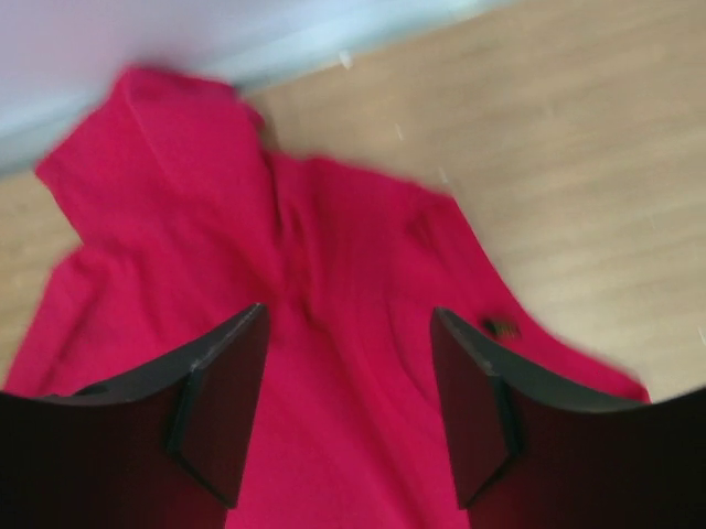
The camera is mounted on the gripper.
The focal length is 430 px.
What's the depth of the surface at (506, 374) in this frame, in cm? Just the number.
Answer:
8.7
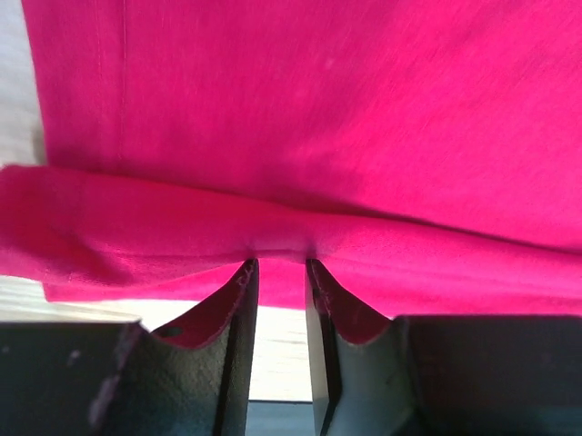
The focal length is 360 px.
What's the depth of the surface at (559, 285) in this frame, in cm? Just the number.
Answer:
20.1
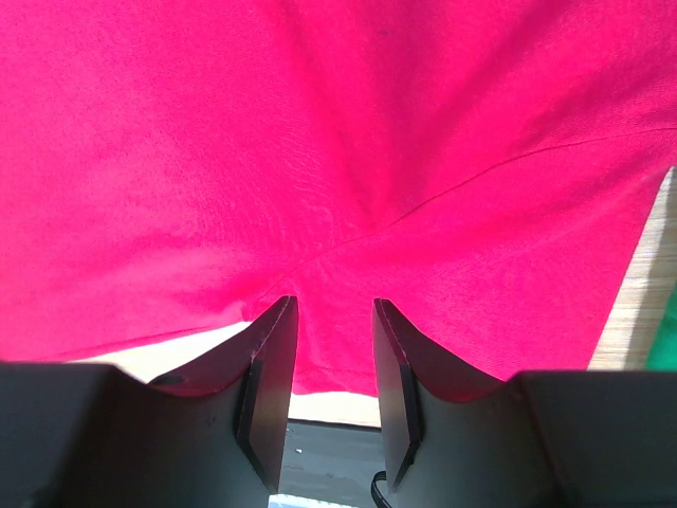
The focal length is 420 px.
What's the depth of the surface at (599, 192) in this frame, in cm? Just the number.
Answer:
15.3
